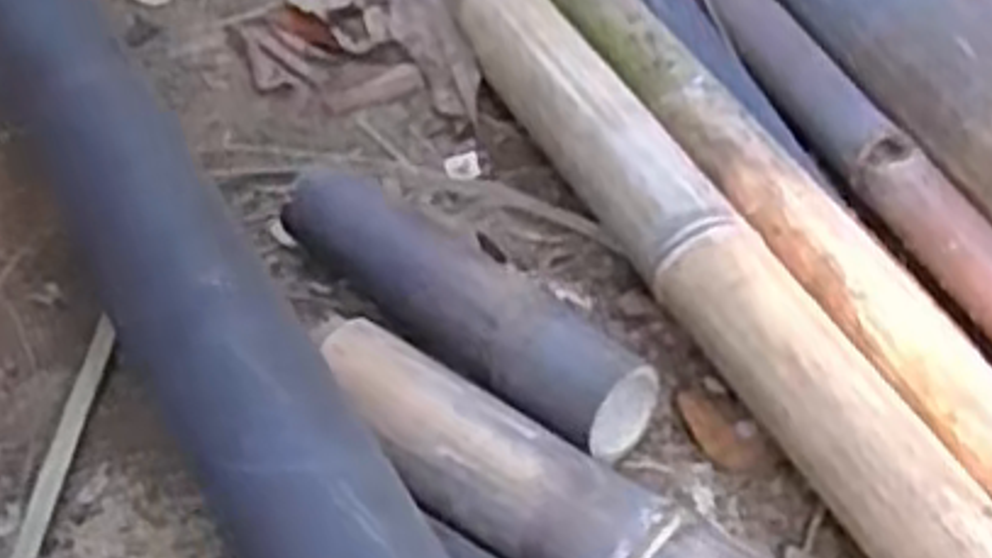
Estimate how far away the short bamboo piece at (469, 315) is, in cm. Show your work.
Endpoints: (287, 194), (652, 422)
Real size ≈ 23.6 cm
Apparent size = √((652 - 287)² + (422 - 194)²) = 430 px
Focal length ≈ 1430 px
Distance from the camera = focal length · real size / apparent size = 1430 · 23.6 / 430 = 78.5 cm
